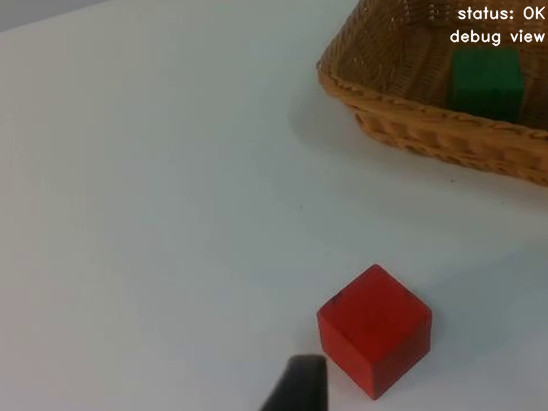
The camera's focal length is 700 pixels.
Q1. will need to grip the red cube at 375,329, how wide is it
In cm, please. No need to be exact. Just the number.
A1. 6

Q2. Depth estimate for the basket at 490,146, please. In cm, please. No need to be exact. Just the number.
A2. 50

